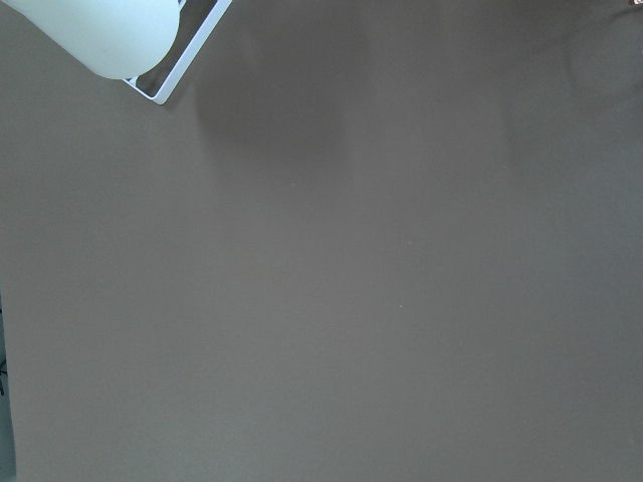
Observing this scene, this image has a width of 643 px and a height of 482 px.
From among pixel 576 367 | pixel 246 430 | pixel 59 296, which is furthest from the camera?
pixel 59 296

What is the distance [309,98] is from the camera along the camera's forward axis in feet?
1.171

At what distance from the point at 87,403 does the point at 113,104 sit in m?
0.248

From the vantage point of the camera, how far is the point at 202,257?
0.371m

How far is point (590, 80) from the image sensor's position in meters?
0.324

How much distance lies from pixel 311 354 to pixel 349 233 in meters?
0.097

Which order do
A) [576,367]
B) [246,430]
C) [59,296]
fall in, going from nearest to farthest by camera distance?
1. [576,367]
2. [246,430]
3. [59,296]

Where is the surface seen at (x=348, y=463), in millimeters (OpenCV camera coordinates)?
(20, 166, 352)

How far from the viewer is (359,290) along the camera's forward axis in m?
0.351

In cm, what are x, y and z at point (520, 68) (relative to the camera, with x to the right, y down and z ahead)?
(14.1, -12.4, 33.2)

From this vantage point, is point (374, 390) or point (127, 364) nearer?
point (374, 390)

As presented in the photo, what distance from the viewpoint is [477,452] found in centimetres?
33.6

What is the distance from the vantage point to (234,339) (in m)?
0.367

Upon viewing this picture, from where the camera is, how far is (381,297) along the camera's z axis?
1.142 ft

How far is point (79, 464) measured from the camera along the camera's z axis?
388 mm

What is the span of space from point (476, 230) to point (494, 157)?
2.12 inches

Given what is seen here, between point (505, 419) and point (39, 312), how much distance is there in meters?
0.381

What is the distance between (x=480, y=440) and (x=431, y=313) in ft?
0.317

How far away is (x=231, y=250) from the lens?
368 millimetres

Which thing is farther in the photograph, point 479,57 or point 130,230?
point 130,230

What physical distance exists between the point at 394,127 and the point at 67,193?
0.273 m

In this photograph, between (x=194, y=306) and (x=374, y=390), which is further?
(x=194, y=306)

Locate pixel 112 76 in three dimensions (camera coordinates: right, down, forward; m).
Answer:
(-0.132, -0.105, 0.293)
